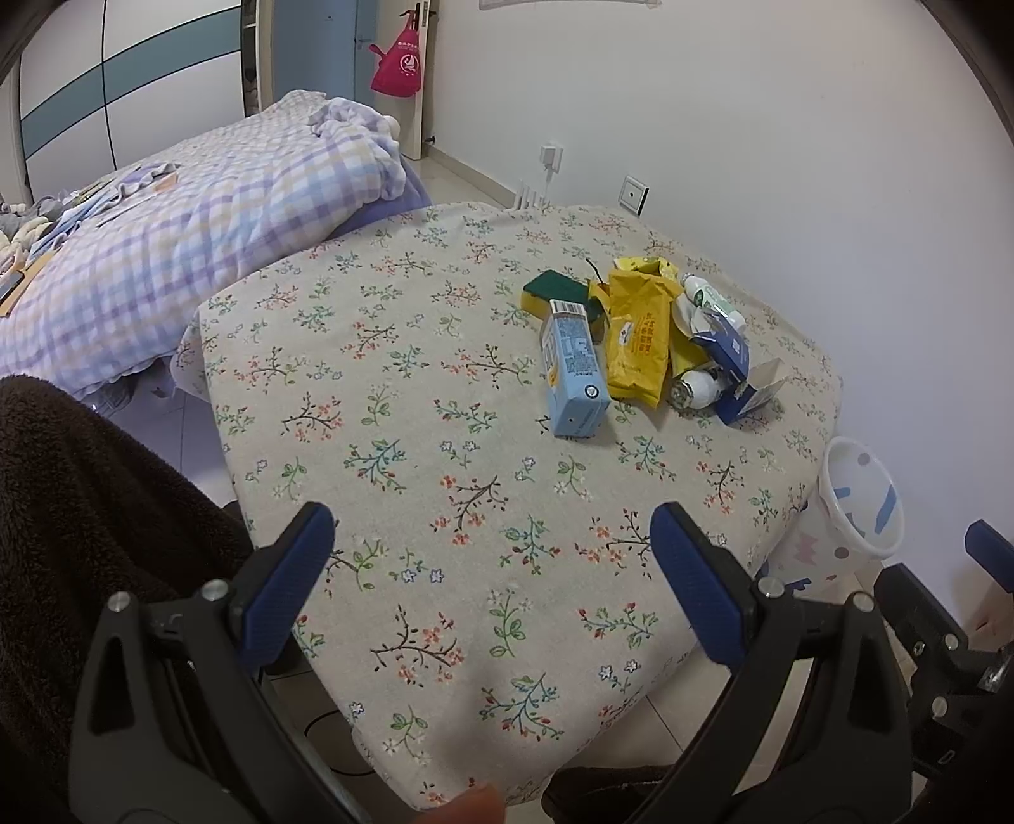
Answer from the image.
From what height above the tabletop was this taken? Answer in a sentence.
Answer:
The lens's height over the tabletop is 249 millimetres.
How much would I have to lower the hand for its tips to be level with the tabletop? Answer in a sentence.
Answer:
The tool tip's height over the tabletop is 128 millimetres.
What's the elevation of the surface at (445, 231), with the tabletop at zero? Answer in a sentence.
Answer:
Measured up from the tabletop, the surface at (445, 231) is at 15 millimetres.
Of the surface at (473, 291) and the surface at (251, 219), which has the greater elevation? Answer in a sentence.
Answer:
Of the surface at (473, 291) and the surface at (251, 219), the surface at (251, 219) is higher.
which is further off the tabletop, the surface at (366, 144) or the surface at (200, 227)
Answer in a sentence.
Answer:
The one that's higher is the surface at (366, 144).
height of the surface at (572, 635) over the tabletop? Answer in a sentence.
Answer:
Measured up from the tabletop, the surface at (572, 635) is at 0 millimetres.
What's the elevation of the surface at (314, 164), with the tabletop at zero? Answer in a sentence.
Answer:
Relative to the tabletop, the height of the surface at (314, 164) is 125 millimetres.
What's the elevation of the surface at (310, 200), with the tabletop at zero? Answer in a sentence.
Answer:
Measured up from the tabletop, the surface at (310, 200) is at 89 millimetres.
